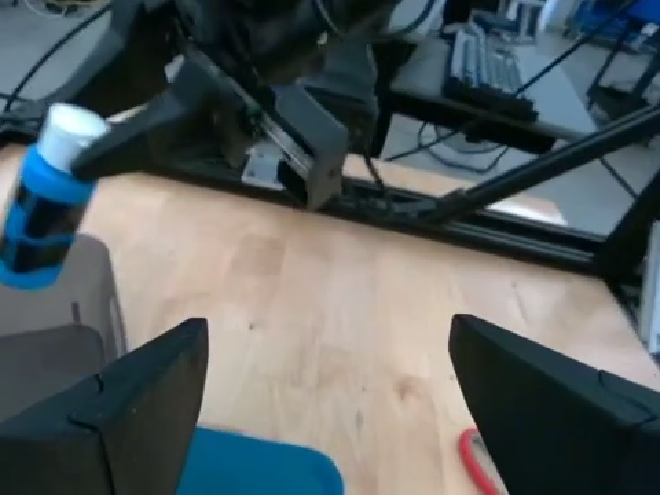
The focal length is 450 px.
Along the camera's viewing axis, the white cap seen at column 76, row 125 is 0.197m out.
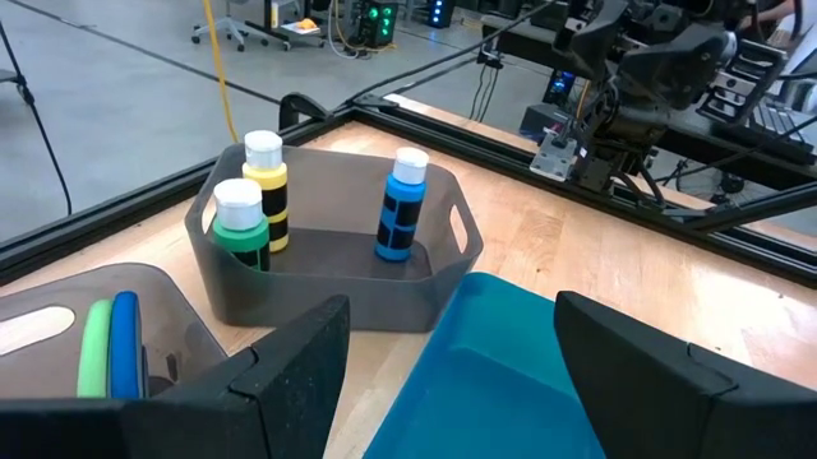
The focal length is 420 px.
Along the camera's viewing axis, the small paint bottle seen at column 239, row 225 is 0.251m out.
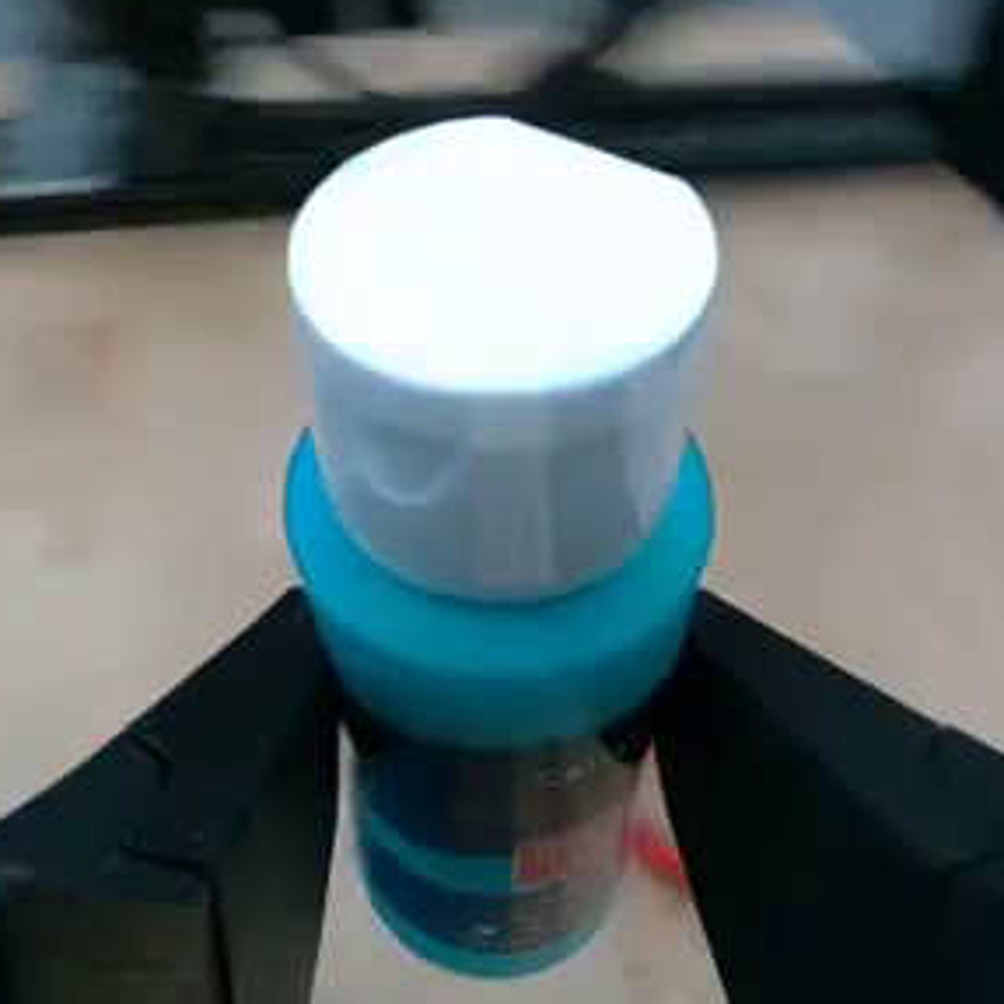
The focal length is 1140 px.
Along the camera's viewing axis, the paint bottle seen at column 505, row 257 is 0.066m out.
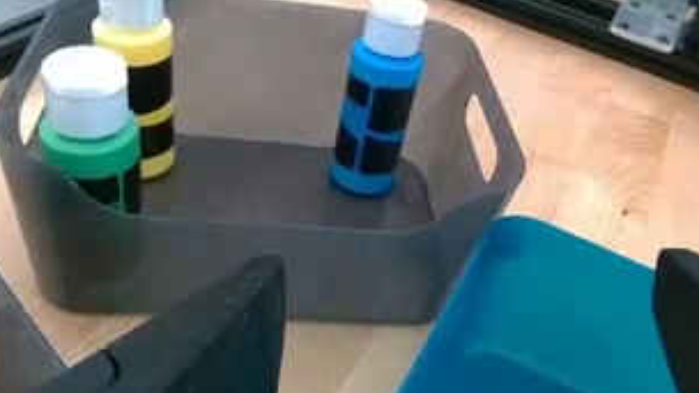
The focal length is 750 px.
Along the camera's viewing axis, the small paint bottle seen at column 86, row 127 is 0.251m out.
